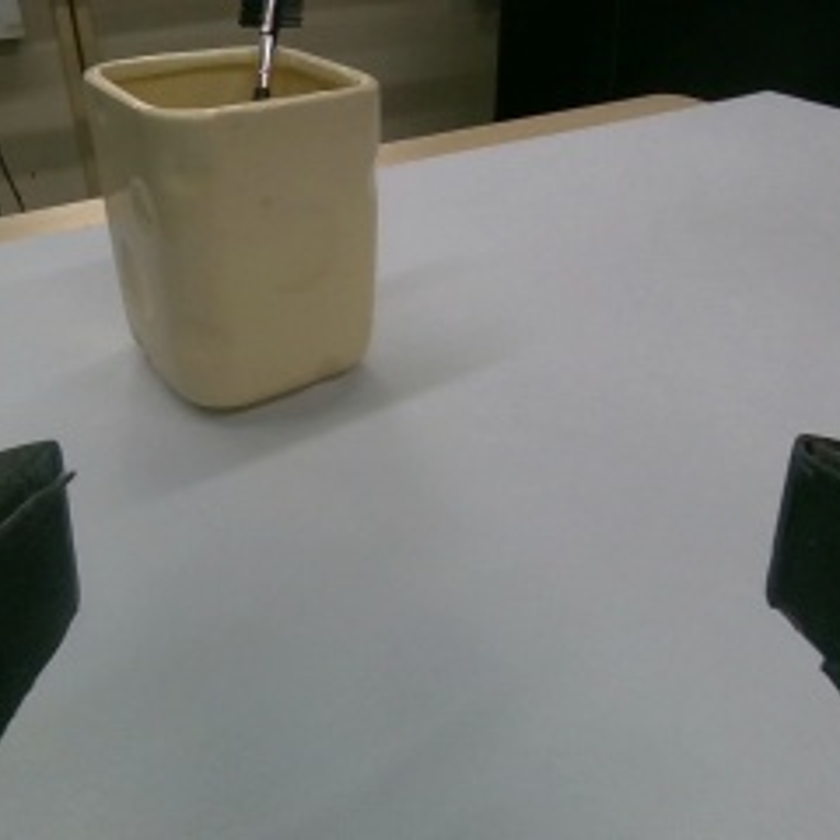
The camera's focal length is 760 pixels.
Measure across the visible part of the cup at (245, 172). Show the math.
Real span ≈ 13.1 cm
Opposite edges: (225, 51), (284, 393)
Span in pixels = √((284 − 225)² + (393 − 51)²) = 347 px
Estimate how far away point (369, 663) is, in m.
0.20
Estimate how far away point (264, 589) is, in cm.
21.9
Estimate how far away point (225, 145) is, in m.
0.22
